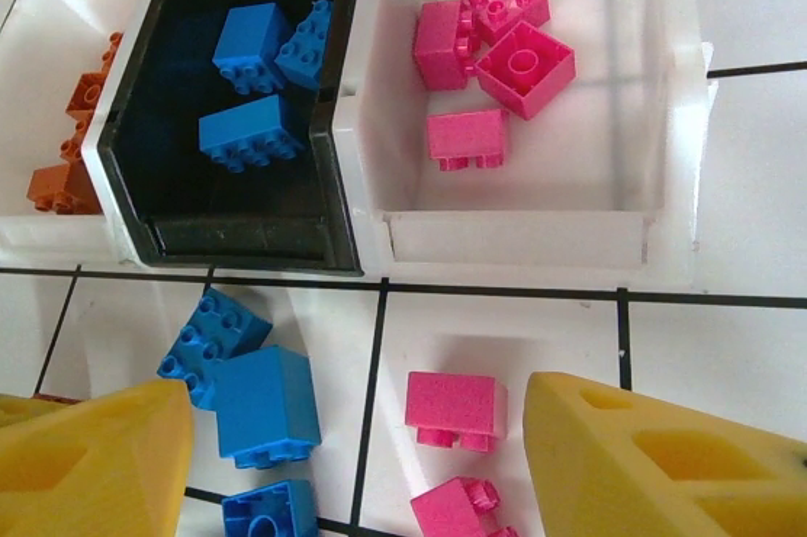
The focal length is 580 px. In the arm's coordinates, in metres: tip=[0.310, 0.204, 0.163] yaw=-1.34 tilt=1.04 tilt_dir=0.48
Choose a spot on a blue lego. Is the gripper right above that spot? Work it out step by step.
Blue lego: pixel (266, 404)
Spot straight below the gripper: (511, 472)
Gap right in the image ≈ -0.087 m
Gap up in the image ≈ 0.027 m
Image right, in the arm's axes = (cos(yaw), sin(yaw)) = (cos(-1.34), sin(-1.34)) = (0.229, -0.973)
Image up, in the arm's axes = (-sin(yaw), cos(yaw)) = (0.973, 0.229)
Move = gap right · image right + gap up · image up = -0.087 · (0.229, -0.973) + 0.027 · (0.973, 0.229) = (0.006, 0.091) m
Goal = tip + move = (0.310, 0.204) + (0.006, 0.091) = (0.316, 0.295) m
Distance to move = √(0.006² + 0.091²) = 0.091 m
Lined up (within 0.02 m)? 0.091 ≥ 0.02, so no
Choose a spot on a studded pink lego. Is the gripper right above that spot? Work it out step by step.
Studded pink lego: pixel (450, 407)
Spot straight below the gripper: (511, 472)
Gap right in the image ≈ -0.013 m
Gap up in the image ≈ 0.019 m
Image right, in the arm's axes = (cos(yaw), sin(yaw)) = (cos(-1.34), sin(-1.34)) = (0.229, -0.973)
Image up, in the arm's axes = (-sin(yaw), cos(yaw)) = (0.973, 0.229)
Move = gap right · image right + gap up · image up = -0.013 · (0.229, -0.973) + 0.019 · (0.973, 0.229) = (0.016, 0.017) m
Goal = tip + move = (0.310, 0.204) + (0.016, 0.017) = (0.326, 0.221) m
Distance to move = √(0.016² + 0.017²) = 0.023 m
Lined up (within 0.02 m)? 0.023 ≥ 0.02, so no
